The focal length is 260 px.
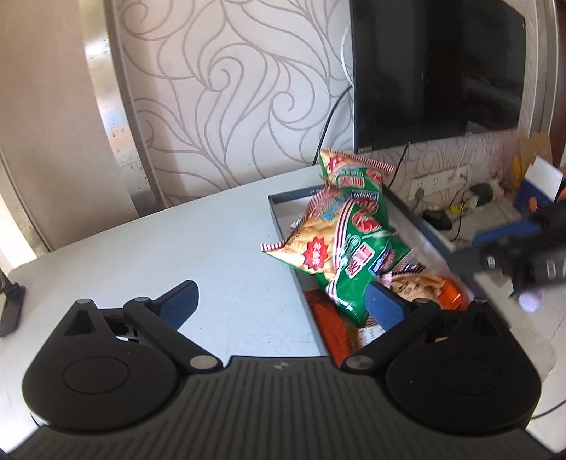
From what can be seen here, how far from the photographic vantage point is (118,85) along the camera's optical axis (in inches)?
13.84

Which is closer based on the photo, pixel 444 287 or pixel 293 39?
pixel 444 287

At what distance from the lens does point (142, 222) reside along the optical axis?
1.412 ft

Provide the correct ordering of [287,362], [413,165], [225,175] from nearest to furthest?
[287,362], [225,175], [413,165]

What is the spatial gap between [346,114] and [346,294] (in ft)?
1.657

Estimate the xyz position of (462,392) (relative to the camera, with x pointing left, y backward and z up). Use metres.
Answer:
(-0.039, -0.038, -0.037)

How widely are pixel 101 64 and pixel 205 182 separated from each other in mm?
350

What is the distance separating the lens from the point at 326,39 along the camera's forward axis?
47.7cm

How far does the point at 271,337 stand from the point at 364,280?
0.105 meters

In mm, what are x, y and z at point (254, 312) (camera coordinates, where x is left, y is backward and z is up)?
(29, -267, -96)

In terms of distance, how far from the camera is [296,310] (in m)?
0.265

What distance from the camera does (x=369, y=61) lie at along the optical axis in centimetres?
45.0

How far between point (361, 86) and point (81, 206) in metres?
0.647

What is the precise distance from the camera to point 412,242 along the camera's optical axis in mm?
314

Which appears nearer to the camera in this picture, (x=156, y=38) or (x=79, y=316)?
(x=79, y=316)

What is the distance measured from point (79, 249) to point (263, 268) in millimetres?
359

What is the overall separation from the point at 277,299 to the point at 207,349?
0.092m

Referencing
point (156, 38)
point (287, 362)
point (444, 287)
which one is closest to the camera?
point (287, 362)

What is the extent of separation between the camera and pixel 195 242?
0.369 meters

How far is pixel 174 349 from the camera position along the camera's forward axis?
65mm

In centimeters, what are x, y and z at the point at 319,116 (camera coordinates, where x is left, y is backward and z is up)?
(-8.7, -58.2, 24.6)

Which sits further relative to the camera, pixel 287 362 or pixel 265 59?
pixel 265 59

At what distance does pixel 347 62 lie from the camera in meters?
0.520
